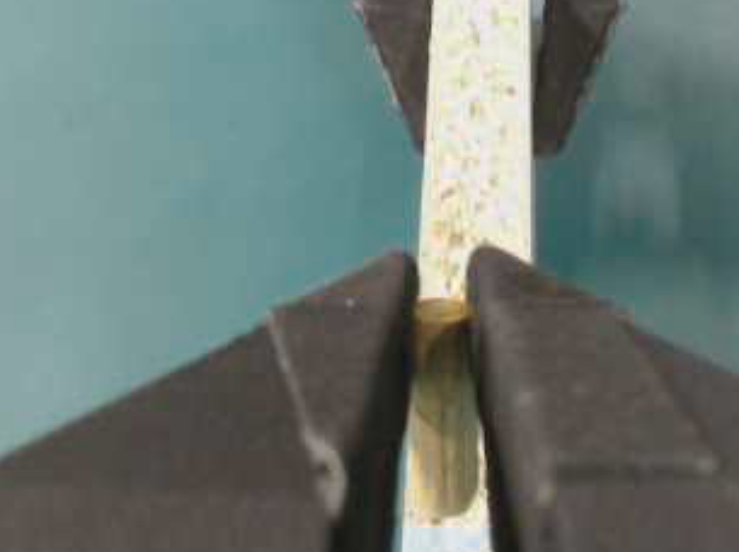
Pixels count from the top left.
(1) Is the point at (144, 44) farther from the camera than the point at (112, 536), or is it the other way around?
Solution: the point at (144, 44)
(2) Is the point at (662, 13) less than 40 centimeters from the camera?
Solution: yes
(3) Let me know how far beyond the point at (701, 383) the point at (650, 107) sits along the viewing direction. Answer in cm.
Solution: 20.2 centimeters
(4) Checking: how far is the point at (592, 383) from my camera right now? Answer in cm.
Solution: 10.3 centimeters
